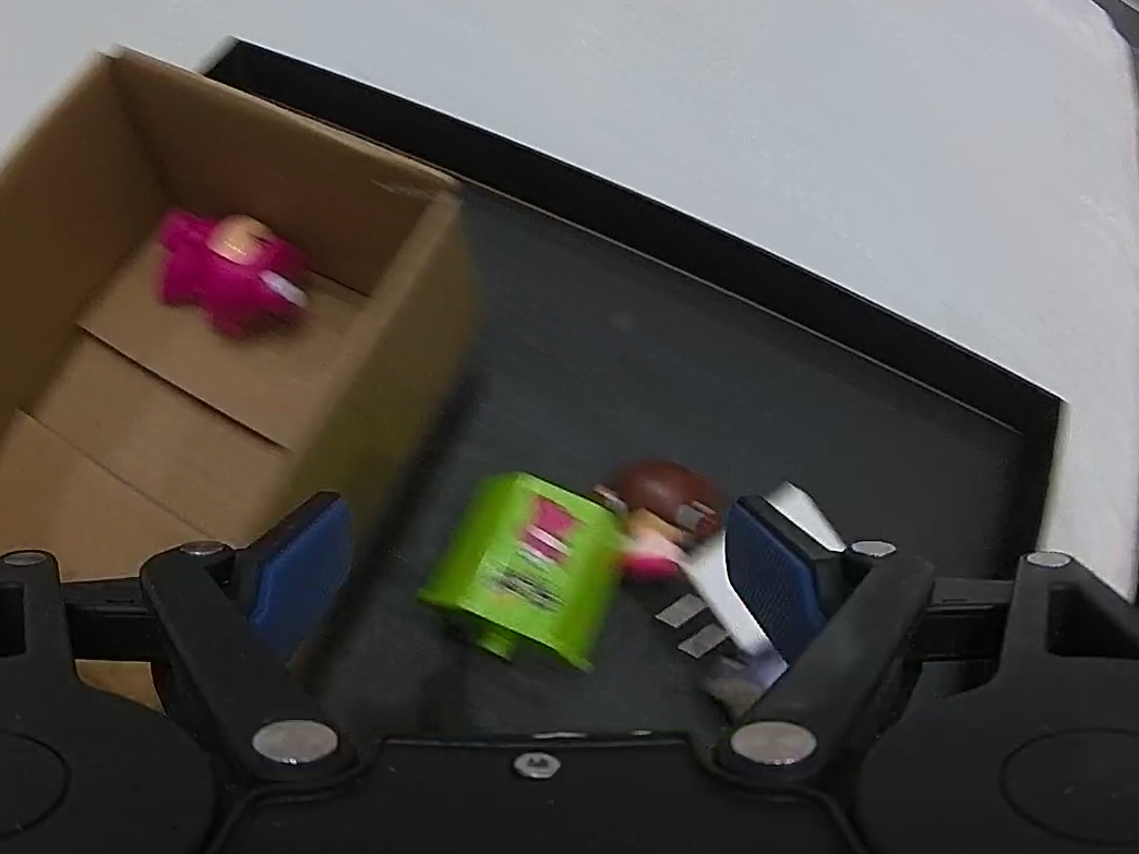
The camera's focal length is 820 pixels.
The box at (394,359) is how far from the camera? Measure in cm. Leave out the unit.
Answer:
23.4
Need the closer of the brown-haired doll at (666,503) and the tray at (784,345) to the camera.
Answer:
brown-haired doll
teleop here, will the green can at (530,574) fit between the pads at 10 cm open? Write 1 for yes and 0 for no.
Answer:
1
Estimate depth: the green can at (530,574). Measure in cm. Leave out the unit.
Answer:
24.4
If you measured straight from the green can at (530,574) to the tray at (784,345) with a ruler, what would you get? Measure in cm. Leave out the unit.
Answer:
15.7
